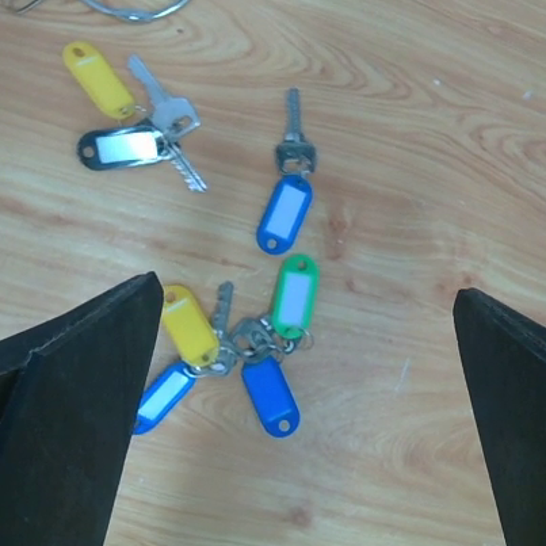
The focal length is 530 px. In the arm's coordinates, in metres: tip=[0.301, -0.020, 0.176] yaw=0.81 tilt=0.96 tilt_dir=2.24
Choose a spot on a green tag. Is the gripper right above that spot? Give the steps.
Green tag: at (294, 296)
Spot straight below the gripper: (248, 281)
Offset right in the picture ≈ 0.026 m
Offset up in the picture ≈ -0.008 m
Picture right, in the arm's axes = (cos(yaw), sin(yaw)) = (cos(0.81), sin(0.81)) = (0.689, 0.724)
Picture up, in the arm's axes = (-sin(yaw), cos(yaw)) = (-0.724, 0.689)
Move = offset right · picture right + offset up · picture up = 0.026 · (0.689, 0.724) + (-0.008) · (-0.724, 0.689) = (0.024, 0.013) m
Target = tip + move = (0.301, -0.020) + (0.024, 0.013) = (0.325, -0.007) m
Length of the move = √(0.024² + 0.013²) = 0.027 m
Lined up (within 0.02 m)? 0.027 ≥ 0.02, so no
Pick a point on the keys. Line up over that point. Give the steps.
Keys: at (190, 324)
Spot straight below the gripper: (248, 281)
Offset right in the picture ≈ -0.033 m
Offset up in the picture ≈ -0.025 m
Picture right, in the arm's axes = (cos(yaw), sin(yaw)) = (cos(0.81), sin(0.81)) = (0.689, 0.724)
Picture up, in the arm's axes = (-sin(yaw), cos(yaw)) = (-0.724, 0.689)
Move = offset right · picture right + offset up · picture up = -0.033 · (0.689, 0.724) + (-0.025) · (-0.724, 0.689) = (-0.005, -0.041) m
Target = tip + move = (0.301, -0.020) + (-0.005, -0.041) = (0.296, -0.061) m
Length of the move = √((-0.005)² + (-0.041)²) = 0.041 m
Lined up already (within 0.02 m)? 0.041 ≥ 0.02, so no
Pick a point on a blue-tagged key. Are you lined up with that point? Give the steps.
Blue-tagged key: at (283, 212)
Spot straight below the gripper: (248, 281)
Offset right in the picture ≈ 0.018 m
Offset up in the picture ≈ 0.041 m
Picture right, in the arm's axes = (cos(yaw), sin(yaw)) = (cos(0.81), sin(0.81)) = (0.689, 0.724)
Picture up, in the arm's axes = (-sin(yaw), cos(yaw)) = (-0.724, 0.689)
Move = offset right · picture right + offset up · picture up = 0.018 · (0.689, 0.724) + 0.041 · (-0.724, 0.689) = (-0.017, 0.041) m
Target = tip + move = (0.301, -0.020) + (-0.017, 0.041) = (0.284, 0.021) m
Length of the move = √((-0.017)² + 0.041²) = 0.044 m
Lined up (within 0.02 m)? 0.044 ≥ 0.02, so no
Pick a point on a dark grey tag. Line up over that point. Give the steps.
Dark grey tag: at (125, 147)
Spot straight below the gripper: (248, 281)
Offset right in the picture ≈ -0.072 m
Offset up in the picture ≈ 0.072 m
Picture right, in the arm's axes = (cos(yaw), sin(yaw)) = (cos(0.81), sin(0.81)) = (0.689, 0.724)
Picture up, in the arm's axes = (-sin(yaw), cos(yaw)) = (-0.724, 0.689)
Move = offset right · picture right + offset up · picture up = -0.072 · (0.689, 0.724) + 0.072 · (-0.724, 0.689) = (-0.102, -0.003) m
Target = tip + move = (0.301, -0.020) + (-0.102, -0.003) = (0.199, -0.023) m
Length of the move = √((-0.102)² + (-0.003)²) = 0.102 m
Lined up already (within 0.02 m)? 0.102 ≥ 0.02, so no
